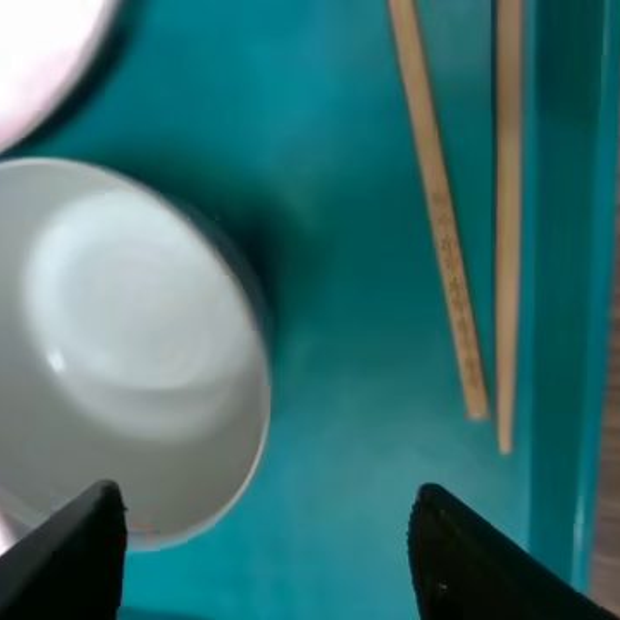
(1) How far is the teal tray at (238, 105) from the fingertips, broken down into sideways, up-down and forward-back in cm? Roughly is fine. Answer in JSON. Positive means right and up and forward.
Solution: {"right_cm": -1, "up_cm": 6, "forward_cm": 11}
(2) how far to the bowl at (76, 309) from the fingertips
Give it in cm. Roughly is fine. Answer in JSON.
Solution: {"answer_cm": 14}
